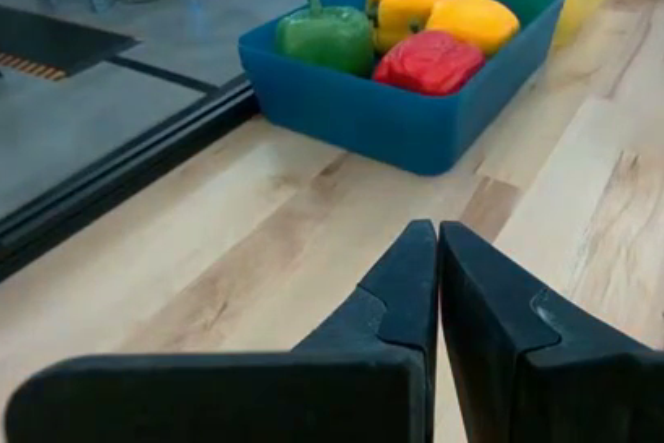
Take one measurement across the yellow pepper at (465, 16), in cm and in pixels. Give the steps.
Actual size ≈ 6.8 cm
Edge pixels: (435, 2), (510, 38)
Size in pixels = √((510 - 435)² + (38 - 2)²) = 83 px
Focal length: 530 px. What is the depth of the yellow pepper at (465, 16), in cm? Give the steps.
Depth = focal length · actual size / size in pixels = 530 · 6.8 / 83 = 43.4 cm
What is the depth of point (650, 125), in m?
0.407
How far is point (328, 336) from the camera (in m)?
0.062
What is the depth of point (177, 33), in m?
2.770
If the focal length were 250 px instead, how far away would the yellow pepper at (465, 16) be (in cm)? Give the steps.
Depth = focal length · actual size / size in pixels = 250 · 6.8 / 83 = 20.5 cm
